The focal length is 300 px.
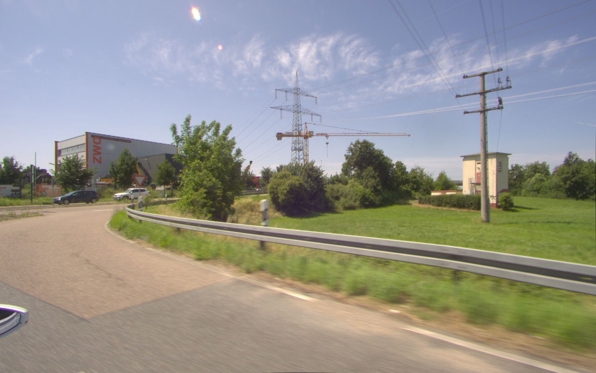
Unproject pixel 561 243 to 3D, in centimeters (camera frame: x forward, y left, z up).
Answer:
(1823, -1571, -296)

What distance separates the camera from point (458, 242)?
62.3ft

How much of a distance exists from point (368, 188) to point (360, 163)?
7130mm

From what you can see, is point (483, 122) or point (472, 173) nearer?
point (483, 122)

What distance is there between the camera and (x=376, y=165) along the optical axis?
7507 cm

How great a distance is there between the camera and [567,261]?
13.4 m

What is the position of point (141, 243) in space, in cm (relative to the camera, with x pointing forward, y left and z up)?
(928, 479, -150)

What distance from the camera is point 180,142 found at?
85.3ft

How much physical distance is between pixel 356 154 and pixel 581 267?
58.0 meters

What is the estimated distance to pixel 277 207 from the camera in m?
43.4

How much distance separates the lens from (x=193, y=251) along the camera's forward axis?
7526mm

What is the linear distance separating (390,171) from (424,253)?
217 ft

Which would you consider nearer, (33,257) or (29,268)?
(29,268)

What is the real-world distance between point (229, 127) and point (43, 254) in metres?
19.3

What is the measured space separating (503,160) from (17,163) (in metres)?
80.5

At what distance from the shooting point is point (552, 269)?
12.1 metres

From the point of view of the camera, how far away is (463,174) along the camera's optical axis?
63.6 meters

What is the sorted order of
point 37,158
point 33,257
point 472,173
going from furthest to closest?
point 472,173, point 37,158, point 33,257

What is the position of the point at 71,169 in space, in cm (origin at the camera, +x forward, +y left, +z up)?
(4650, 3466, 332)

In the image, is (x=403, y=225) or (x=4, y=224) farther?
(x=403, y=225)

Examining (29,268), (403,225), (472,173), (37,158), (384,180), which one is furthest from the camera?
(384,180)

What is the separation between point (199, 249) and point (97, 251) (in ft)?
9.59

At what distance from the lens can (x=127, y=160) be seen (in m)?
52.3
